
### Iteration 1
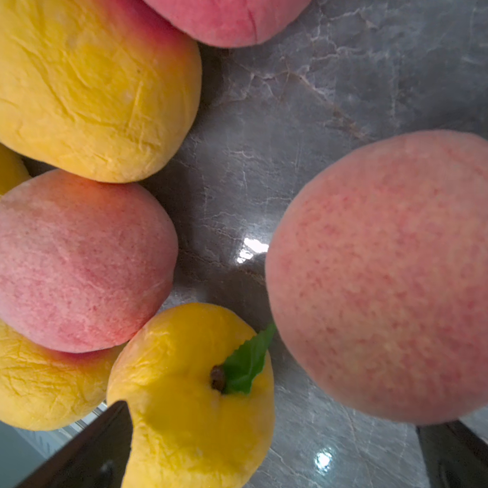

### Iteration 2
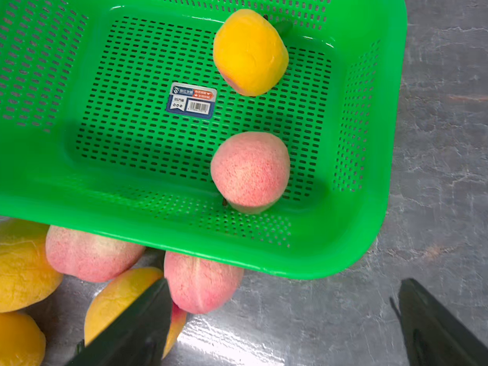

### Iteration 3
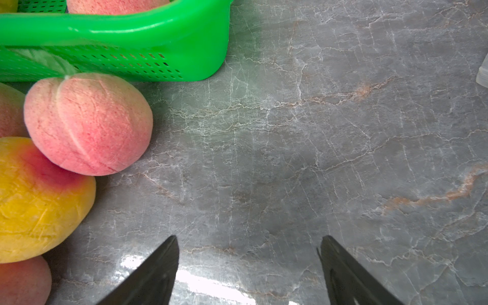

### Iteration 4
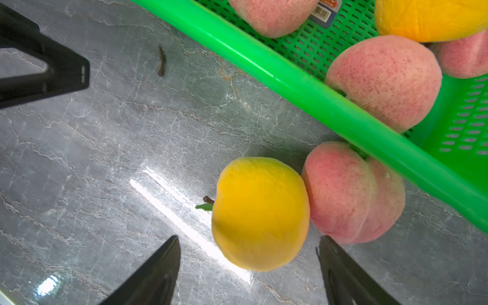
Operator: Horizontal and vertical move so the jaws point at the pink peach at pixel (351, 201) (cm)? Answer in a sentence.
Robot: The alignment correction needed for the pink peach at pixel (351, 201) in the tool frame is 6.6 cm to the right and 1.1 cm up.
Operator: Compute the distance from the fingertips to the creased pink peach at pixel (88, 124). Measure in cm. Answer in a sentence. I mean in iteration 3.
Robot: Measured from the fingertips, the creased pink peach at pixel (88, 124) is 12.3 cm away.
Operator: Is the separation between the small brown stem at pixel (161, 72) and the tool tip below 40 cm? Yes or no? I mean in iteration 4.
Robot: Yes
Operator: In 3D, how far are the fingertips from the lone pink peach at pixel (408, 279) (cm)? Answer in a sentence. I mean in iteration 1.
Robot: The gap from the gripper tips to the lone pink peach at pixel (408, 279) is around 6.3 cm.
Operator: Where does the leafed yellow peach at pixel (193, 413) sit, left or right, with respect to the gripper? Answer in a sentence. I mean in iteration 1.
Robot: Compared with the jaws, the leafed yellow peach at pixel (193, 413) is off to the left.
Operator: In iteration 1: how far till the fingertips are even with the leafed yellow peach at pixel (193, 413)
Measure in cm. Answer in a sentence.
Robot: Depth-wise, along the approach, the leafed yellow peach at pixel (193, 413) lies in front of the fingers by 0.9 cm.
